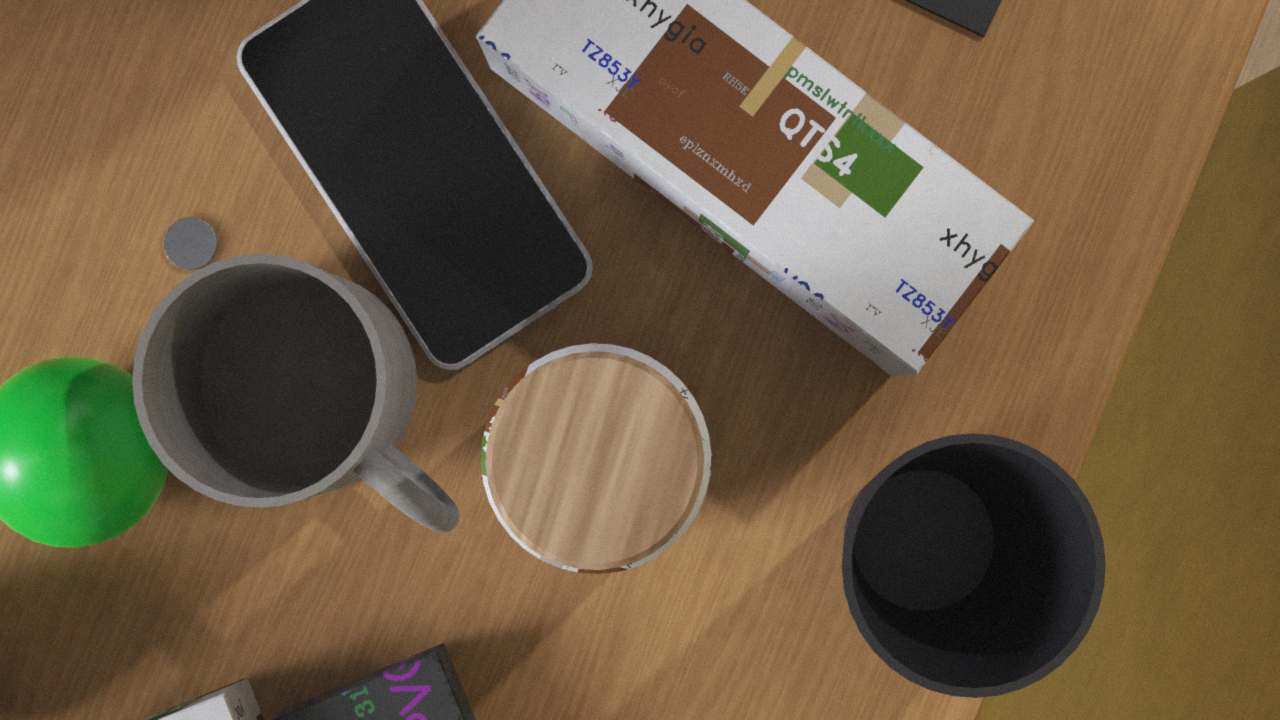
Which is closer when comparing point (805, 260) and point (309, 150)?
point (805, 260)

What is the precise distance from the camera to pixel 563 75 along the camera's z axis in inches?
25.61

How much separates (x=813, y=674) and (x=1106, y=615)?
2.118 feet

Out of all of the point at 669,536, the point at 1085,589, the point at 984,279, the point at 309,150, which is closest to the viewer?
the point at 669,536

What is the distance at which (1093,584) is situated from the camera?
1.983 ft

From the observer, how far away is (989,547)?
71.0 centimetres

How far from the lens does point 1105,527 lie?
1.40 meters

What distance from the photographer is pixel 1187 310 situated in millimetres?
1419

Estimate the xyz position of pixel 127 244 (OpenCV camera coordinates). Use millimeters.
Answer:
(-188, -42, 717)

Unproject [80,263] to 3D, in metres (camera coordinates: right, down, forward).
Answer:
(-0.205, -0.035, 0.716)

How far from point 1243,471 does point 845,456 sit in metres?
0.51

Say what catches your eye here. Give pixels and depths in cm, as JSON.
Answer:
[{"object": "box", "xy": [769, 159], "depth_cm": 65.0}, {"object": "phone", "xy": [416, 170], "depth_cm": 70.9}]

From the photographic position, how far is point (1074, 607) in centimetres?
61.4

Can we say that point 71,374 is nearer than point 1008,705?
Yes

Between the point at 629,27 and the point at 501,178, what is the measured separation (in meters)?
0.09

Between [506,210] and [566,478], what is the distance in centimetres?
16.7

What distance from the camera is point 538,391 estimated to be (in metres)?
0.57

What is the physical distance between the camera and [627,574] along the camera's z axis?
2.343 ft
